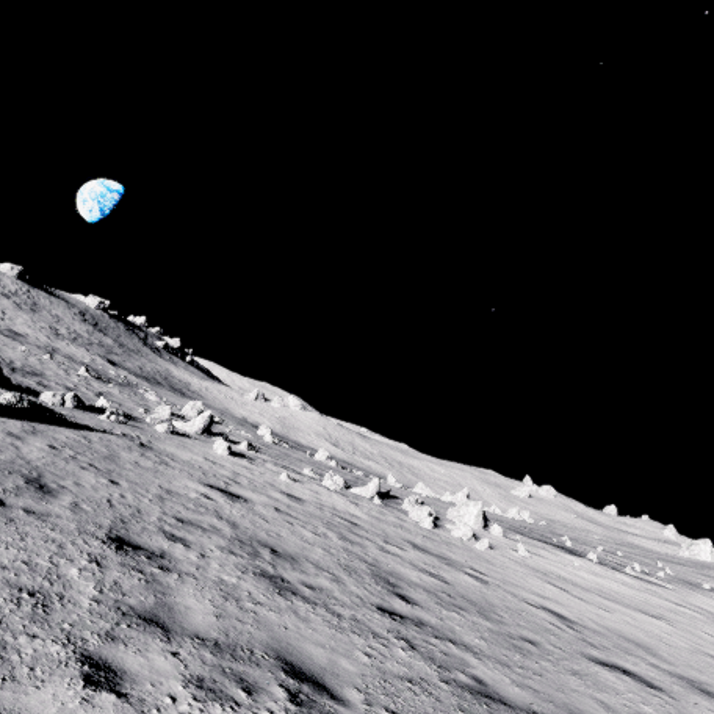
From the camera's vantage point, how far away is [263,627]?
5.73 meters

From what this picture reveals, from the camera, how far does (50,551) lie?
19.4ft

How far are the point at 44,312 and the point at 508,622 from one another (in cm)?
8481

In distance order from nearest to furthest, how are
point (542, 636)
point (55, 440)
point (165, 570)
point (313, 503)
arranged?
point (165, 570)
point (542, 636)
point (55, 440)
point (313, 503)

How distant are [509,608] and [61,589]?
8.63 meters

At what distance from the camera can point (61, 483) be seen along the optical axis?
349 inches

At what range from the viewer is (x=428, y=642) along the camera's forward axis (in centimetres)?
687

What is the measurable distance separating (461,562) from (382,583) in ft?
15.8

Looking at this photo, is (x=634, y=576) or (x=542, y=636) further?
(x=634, y=576)

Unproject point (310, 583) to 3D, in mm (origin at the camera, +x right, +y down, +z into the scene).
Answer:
(-742, 3727, 7845)

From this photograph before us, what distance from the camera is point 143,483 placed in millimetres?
10936

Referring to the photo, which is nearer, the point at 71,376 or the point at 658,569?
the point at 658,569

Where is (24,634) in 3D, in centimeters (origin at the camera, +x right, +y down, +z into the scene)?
(-280, 237, 413)

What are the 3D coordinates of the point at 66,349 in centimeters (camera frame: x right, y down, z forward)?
(-2985, -25, 5351)

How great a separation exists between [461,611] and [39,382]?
874 inches

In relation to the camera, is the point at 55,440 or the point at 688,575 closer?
the point at 55,440

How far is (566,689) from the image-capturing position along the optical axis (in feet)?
22.0

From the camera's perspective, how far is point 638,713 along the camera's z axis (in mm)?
6636

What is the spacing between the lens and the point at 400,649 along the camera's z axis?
20.8ft

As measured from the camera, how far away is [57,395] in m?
18.8

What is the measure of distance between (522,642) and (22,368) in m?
27.4

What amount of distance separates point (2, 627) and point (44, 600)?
64 cm

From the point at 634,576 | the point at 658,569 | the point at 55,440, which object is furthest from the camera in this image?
the point at 658,569
